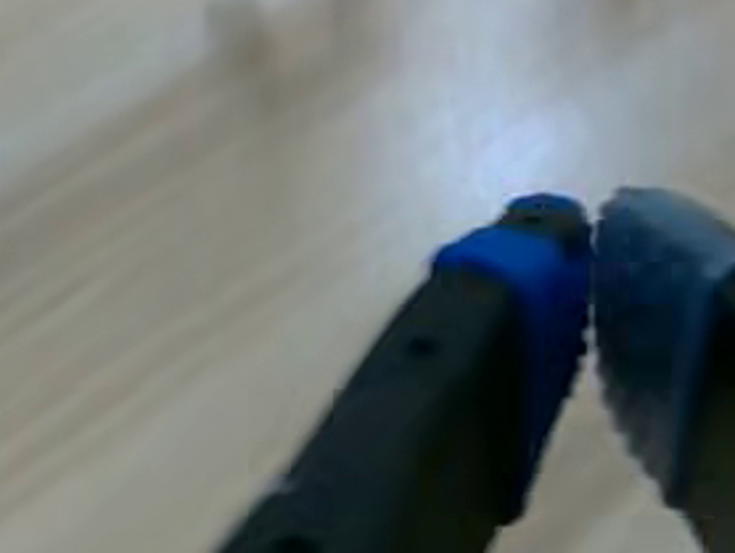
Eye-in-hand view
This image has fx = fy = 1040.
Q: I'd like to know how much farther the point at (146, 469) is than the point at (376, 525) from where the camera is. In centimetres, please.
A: 19.2 centimeters
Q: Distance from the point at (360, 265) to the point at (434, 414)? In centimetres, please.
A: 19.1 centimeters
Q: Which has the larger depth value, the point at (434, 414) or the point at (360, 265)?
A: the point at (360, 265)
